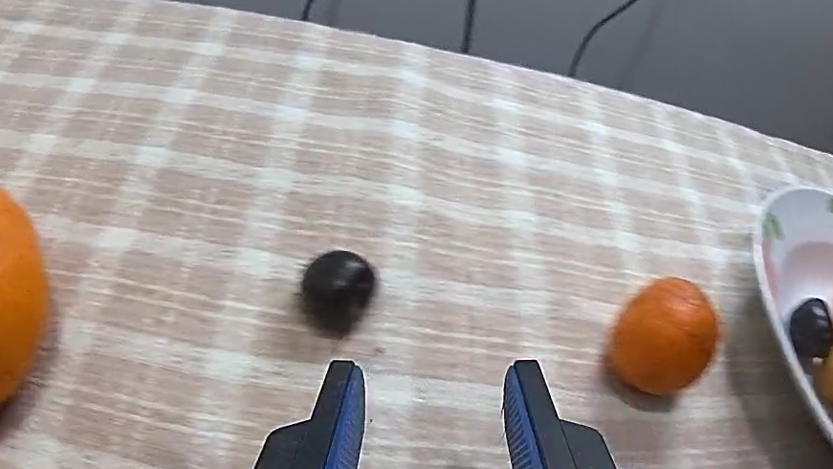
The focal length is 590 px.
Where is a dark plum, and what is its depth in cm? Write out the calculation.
Location: (339, 290)
Opposite edges: (304, 270), (367, 312)
Apparent size = √((367 − 304)² + (312 − 270)²) = 76 px
Actual size ≈ 2.2 cm
Distance from the camera = focal length × actual size ÷ apparent size = 590 × 2.2 ÷ 76 = 17.1 cm
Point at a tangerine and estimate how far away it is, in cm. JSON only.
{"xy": [666, 335], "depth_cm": 17.0}
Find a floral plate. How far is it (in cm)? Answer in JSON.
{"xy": [790, 233], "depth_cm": 24.0}
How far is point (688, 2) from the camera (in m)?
0.46
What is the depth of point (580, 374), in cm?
19.0
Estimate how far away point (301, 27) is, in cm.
27.9
